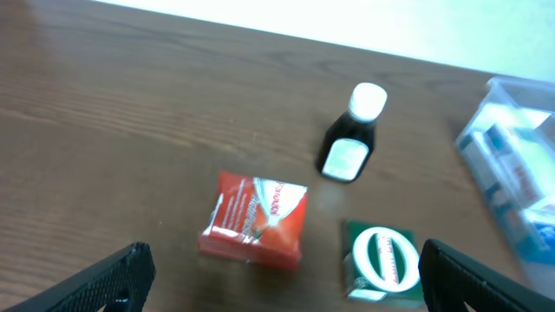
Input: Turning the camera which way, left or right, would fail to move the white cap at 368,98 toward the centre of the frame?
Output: left
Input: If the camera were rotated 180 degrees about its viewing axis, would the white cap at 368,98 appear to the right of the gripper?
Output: no
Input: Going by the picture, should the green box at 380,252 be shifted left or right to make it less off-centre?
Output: left
